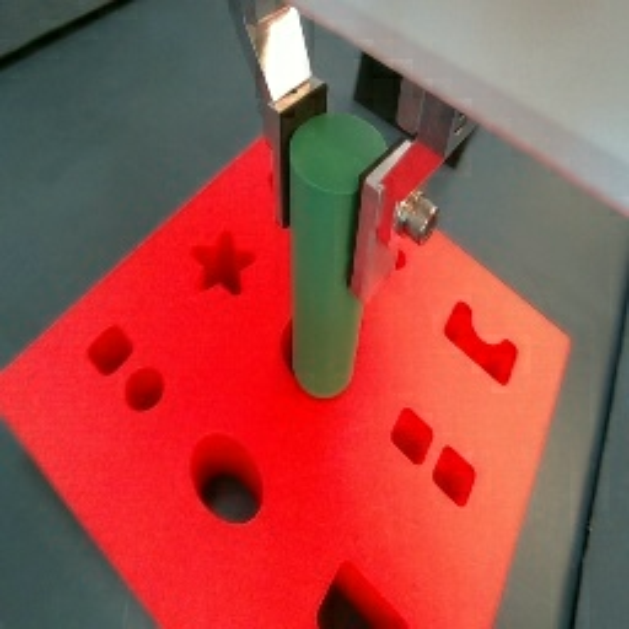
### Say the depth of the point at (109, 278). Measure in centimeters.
20.8 cm

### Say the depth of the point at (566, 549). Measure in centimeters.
22.3 cm

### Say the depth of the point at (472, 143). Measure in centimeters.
38.7 cm

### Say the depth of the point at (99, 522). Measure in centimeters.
15.8 cm

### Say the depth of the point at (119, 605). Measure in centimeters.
18.6 cm

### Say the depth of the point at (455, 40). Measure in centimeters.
6.9 cm

